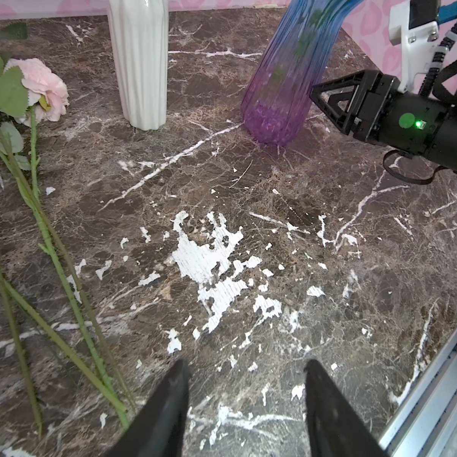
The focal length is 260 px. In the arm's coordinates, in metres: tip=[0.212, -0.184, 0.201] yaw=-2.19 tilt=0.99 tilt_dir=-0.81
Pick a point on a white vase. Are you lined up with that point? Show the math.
White vase: at (137, 18)
Where the gripper would land if it went straight down: (192, 374)
Gap right in the image ~ -0.095 m
Gap up in the image ~ 0.278 m
Image right, in the arm's axes = (cos(yaw), sin(yaw)) = (cos(-2.19), sin(-2.19)) = (-0.580, -0.814)
Image up, in the arm's axes = (-sin(yaw), cos(yaw)) = (0.814, -0.580)
Move = gap right * image right + gap up * image up = -0.095 * (-0.580, -0.814) + 0.278 * (0.814, -0.580) = (0.281, -0.084) m
Target = tip + move = (0.212, -0.184) + (0.281, -0.084) = (0.493, -0.268) m
Distance to move = sqrt(0.281**2 + (-0.084)**2) = 0.293 m
Lined up (within 0.02 m)? 0.293 >= 0.02, so no
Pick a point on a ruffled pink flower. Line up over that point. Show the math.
Ruffled pink flower: at (43, 83)
Where the gripper would land if it went straight down: (192, 374)
Gap right in the image ~ -0.209 m
Gap up in the image ~ 0.286 m
Image right, in the arm's axes = (cos(yaw), sin(yaw)) = (cos(-2.19), sin(-2.19)) = (-0.580, -0.814)
Image up, in the arm's axes = (-sin(yaw), cos(yaw)) = (0.814, -0.580)
Move = gap right * image right + gap up * image up = -0.209 * (-0.580, -0.814) + 0.286 * (0.814, -0.580) = (0.354, 0.004) m
Target = tip + move = (0.212, -0.184) + (0.354, 0.004) = (0.566, -0.180) m
Distance to move = sqrt(0.354**2 + 0.004**2) = 0.354 m
Lined up to begin with (within 0.02 m)? 0.354 >= 0.02, so no
